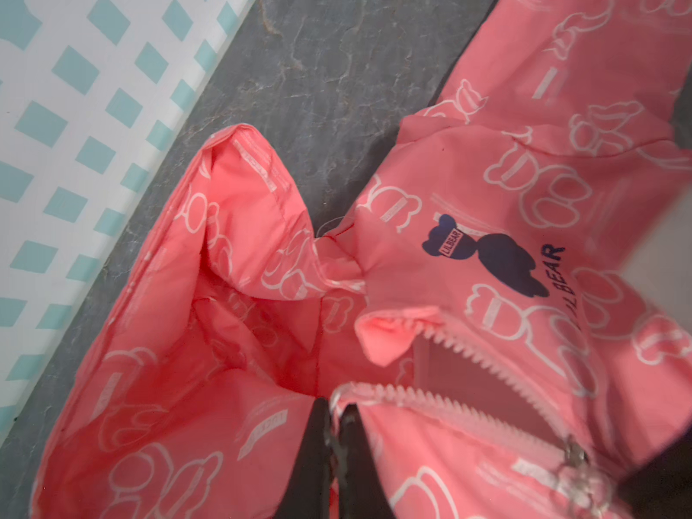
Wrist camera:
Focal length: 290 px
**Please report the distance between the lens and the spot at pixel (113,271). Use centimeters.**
about 30.9 centimeters

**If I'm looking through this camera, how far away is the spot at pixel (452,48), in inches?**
about 11.0 inches

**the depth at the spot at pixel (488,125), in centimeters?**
about 23.9 centimeters

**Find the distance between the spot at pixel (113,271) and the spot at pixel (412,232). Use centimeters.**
about 32.3 centimeters

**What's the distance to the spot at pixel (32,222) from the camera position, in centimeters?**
about 28.3 centimeters

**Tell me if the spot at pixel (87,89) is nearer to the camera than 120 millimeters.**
no

